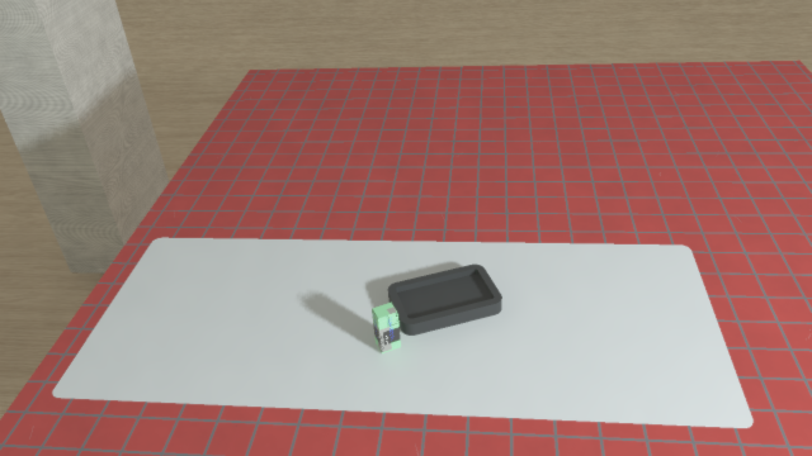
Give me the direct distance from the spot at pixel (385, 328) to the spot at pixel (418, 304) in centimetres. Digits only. 7.7
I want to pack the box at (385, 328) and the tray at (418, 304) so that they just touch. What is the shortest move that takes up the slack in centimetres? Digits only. 1.1
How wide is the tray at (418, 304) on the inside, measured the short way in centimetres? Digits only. 5.7
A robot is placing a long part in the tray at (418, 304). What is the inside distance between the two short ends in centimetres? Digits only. 10.1
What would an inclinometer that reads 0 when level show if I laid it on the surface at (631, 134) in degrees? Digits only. 0
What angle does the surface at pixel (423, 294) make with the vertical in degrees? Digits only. 90
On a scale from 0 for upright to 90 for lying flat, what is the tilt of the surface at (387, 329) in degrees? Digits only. 0
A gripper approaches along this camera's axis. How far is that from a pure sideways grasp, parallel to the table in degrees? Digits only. 35
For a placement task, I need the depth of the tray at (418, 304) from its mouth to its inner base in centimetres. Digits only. 0.8
